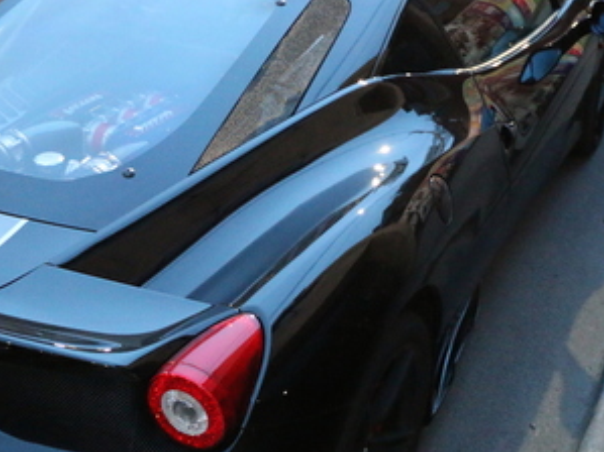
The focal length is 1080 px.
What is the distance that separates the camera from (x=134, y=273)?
2240 mm

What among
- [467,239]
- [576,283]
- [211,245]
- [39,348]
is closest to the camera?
[39,348]

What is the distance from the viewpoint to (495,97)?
11.5 ft

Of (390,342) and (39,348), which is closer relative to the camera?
(39,348)

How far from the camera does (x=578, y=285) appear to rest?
428 cm

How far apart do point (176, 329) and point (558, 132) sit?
2.51m

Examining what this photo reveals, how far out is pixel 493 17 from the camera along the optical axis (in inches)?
150

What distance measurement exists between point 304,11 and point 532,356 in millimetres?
1531

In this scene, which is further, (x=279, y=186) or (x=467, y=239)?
(x=467, y=239)

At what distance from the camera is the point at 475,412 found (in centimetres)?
352

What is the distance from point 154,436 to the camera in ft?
6.68

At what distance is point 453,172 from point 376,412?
29.9 inches

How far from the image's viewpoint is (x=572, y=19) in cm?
430

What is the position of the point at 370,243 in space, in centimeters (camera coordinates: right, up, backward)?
(16, -4, -257)

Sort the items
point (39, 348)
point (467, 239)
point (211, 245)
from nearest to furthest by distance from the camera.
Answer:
point (39, 348), point (211, 245), point (467, 239)

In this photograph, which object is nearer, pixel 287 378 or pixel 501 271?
pixel 287 378

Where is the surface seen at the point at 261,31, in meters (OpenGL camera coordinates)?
(-0.11, 0.53, -2.95)

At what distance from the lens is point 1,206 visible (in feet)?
7.95

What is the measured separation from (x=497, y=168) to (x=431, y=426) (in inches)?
32.5

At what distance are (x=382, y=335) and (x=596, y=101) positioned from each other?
9.25ft

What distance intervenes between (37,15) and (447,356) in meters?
1.60

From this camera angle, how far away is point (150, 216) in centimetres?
240

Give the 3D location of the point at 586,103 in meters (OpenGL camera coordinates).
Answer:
(1.19, 0.51, -4.74)
